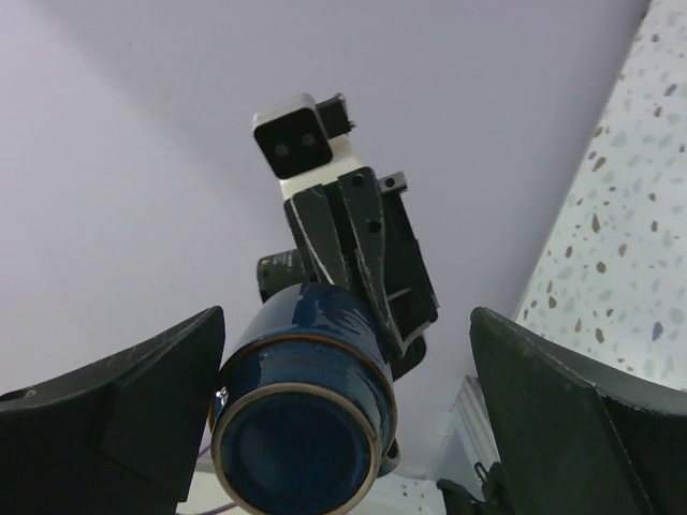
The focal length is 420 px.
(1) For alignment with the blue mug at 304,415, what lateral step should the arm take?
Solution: 1.3cm to the left
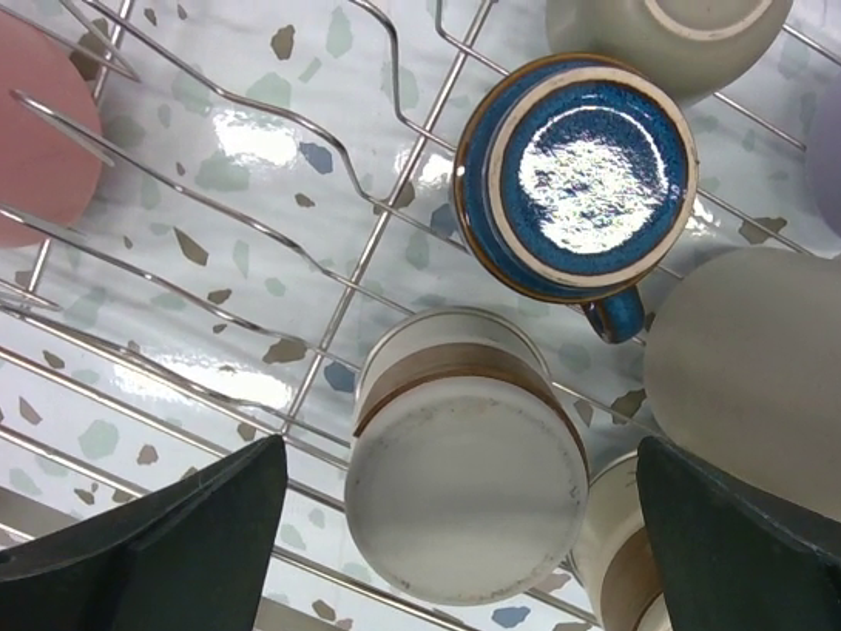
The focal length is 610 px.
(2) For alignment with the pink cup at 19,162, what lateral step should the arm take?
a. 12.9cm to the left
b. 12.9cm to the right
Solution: a
